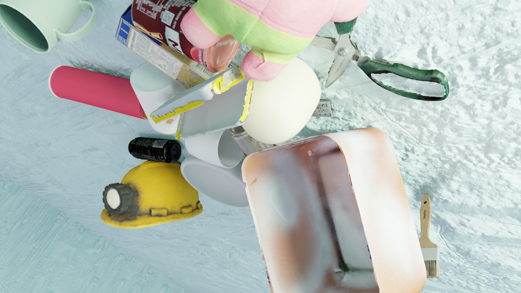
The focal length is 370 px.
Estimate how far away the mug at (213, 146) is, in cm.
70.6
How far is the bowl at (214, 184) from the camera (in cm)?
80.4
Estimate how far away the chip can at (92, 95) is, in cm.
71.7
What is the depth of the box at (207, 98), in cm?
50.2
